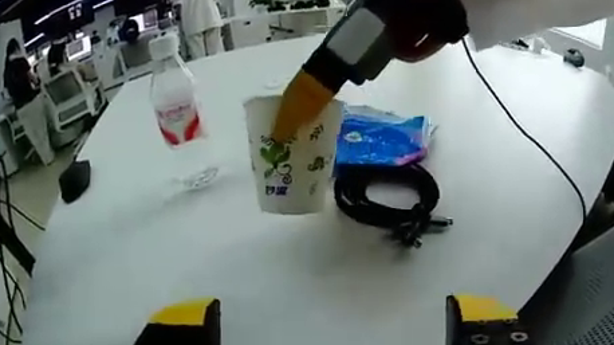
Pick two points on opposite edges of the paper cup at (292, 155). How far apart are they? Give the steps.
Real span ≈ 5.9 cm
Endpoints: (249, 152), (334, 159)
Apparent span = √((334 − 249)² + (159 − 152)²) = 85 px
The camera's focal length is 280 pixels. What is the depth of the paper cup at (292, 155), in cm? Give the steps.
Distance from the camera = focal length × real span ÷ apparent span = 280 × 5.9 ÷ 85 = 19.4 cm
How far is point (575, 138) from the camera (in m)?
0.39
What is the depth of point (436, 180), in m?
0.31
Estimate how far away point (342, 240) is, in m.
0.25
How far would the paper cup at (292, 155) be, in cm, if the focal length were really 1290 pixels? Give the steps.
Distance from the camera = focal length × real span ÷ apparent span = 1290 × 5.9 ÷ 85 = 89.5 cm
